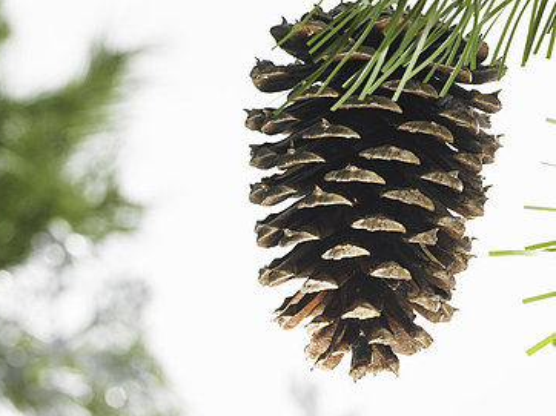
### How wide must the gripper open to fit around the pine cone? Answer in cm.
5.9cm

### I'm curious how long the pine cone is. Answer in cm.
9.2cm

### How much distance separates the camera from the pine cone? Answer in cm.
36.6cm

